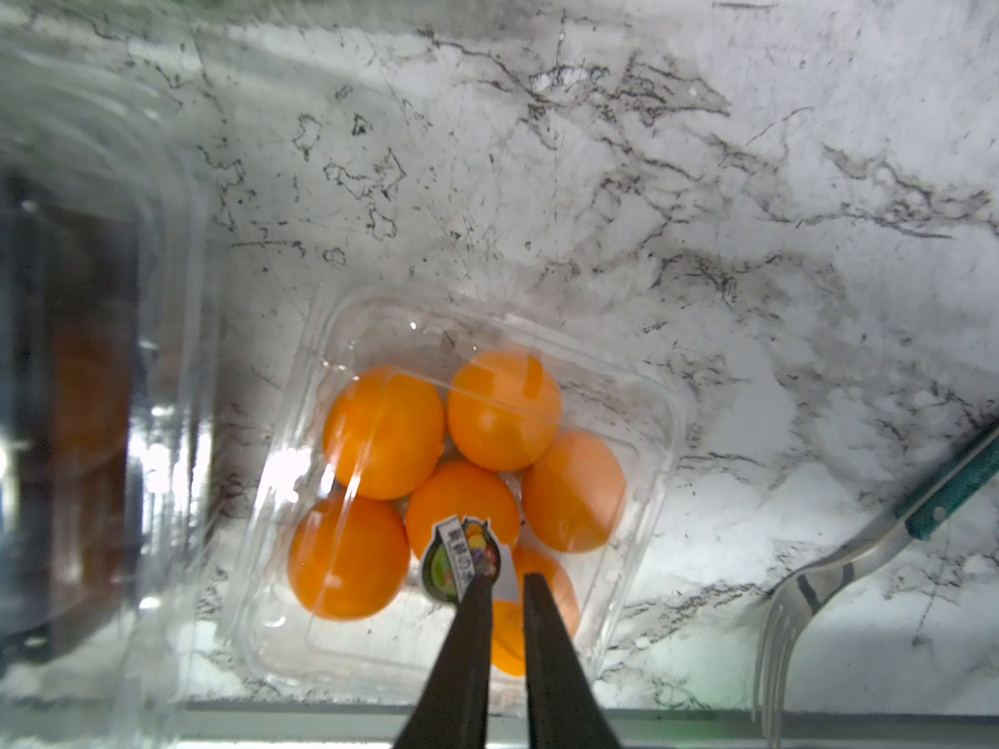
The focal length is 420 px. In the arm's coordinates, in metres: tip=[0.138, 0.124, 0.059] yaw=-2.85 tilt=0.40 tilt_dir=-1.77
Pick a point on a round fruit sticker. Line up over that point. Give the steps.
Round fruit sticker: pixel (462, 560)
Where the gripper would land: (496, 549)
Error right in the image ≈ -0.009 m
Error up in the image ≈ 0.000 m
Image right, in the arm's axes = (cos(yaw), sin(yaw)) = (cos(-2.85), sin(-2.85)) = (-0.958, -0.287)
Image up, in the arm's axes = (-sin(yaw), cos(yaw)) = (0.287, -0.958)
Move = error right × image right + error up × image up = -0.009 × (-0.958, -0.287) + 0.000 × (0.287, -0.958) = (0.009, 0.003) m
Goal = tip + move = (0.138, 0.124) + (0.009, 0.003) = (0.147, 0.127) m
Length of the move = √(0.009² + 0.003²) = 0.009 m
Lined up before moving (within 0.02 m)? 0.009 < 0.02, so yes
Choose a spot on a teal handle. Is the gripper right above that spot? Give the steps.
Teal handle: pixel (977, 466)
Where the gripper would land: (496, 549)
Error right in the image ≈ 0.215 m
Error up in the image ≈ 0.001 m
Image right, in the arm's axes = (cos(yaw), sin(yaw)) = (cos(-2.85), sin(-2.85)) = (-0.958, -0.287)
Image up, in the arm's axes = (-sin(yaw), cos(yaw)) = (0.287, -0.958)
Move = error right × image right + error up × image up = 0.215 × (-0.958, -0.287) + 0.001 × (0.287, -0.958) = (-0.206, -0.063) m
Goal = tip + move = (0.138, 0.124) + (-0.206, -0.063) = (-0.068, 0.061) m
Length of the move = √((-0.206)² + (-0.063)²) = 0.215 m
Lined up (within 0.02 m)? 0.215 ≥ 0.02, so no
